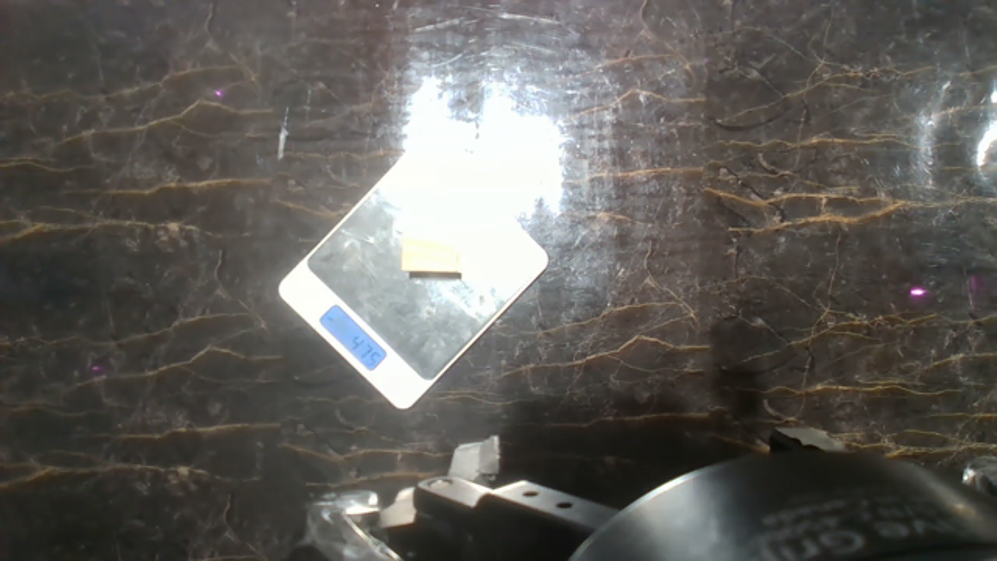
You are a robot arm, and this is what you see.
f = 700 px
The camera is 42.3cm above the tabletop.
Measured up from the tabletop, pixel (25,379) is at 0.0cm.
